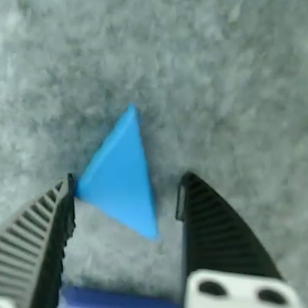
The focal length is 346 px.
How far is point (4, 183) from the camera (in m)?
0.118
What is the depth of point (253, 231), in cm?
13.2
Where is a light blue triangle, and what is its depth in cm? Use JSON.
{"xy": [117, 170], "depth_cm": 10.9}
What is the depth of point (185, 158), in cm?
11.9
